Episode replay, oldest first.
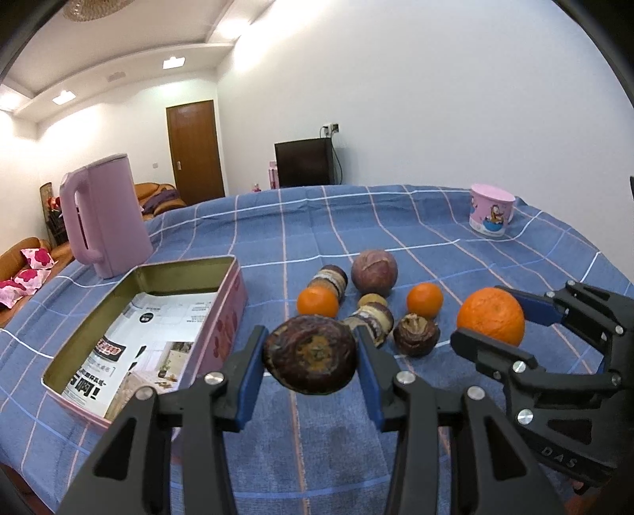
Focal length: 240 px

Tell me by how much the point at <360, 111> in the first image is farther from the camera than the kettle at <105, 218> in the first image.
103.1 cm.
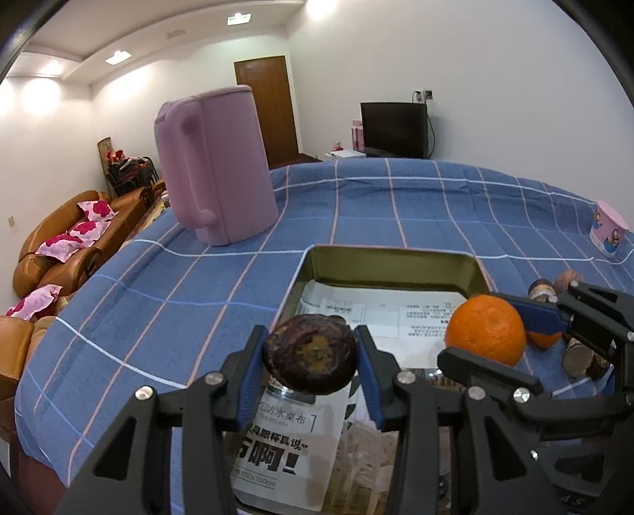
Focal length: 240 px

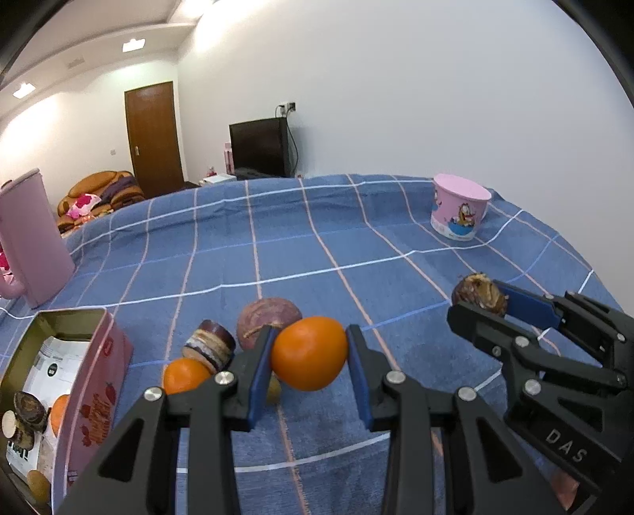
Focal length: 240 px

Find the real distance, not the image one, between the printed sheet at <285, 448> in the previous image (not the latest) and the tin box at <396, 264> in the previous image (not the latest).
16.8 cm.
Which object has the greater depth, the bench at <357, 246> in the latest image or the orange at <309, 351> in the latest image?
The bench.
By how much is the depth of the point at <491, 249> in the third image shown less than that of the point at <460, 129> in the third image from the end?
54.8 cm.
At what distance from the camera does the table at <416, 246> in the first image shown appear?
34.7 cm.
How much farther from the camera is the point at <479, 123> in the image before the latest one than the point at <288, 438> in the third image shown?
82.6 cm.
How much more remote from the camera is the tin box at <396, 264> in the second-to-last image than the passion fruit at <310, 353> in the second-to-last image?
10.5 cm.
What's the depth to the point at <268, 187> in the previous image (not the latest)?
34.3 cm.
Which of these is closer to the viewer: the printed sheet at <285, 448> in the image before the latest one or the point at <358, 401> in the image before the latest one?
The printed sheet at <285, 448> in the image before the latest one.
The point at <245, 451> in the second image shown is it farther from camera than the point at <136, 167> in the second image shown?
Nope.
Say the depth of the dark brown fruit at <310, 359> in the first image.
9.7 cm.
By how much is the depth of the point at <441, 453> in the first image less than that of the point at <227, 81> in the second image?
283.6 cm.
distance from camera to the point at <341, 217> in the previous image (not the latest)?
34.6 cm.
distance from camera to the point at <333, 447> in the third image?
12.0 cm.
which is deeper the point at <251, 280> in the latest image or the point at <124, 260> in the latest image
The point at <124, 260> in the latest image.
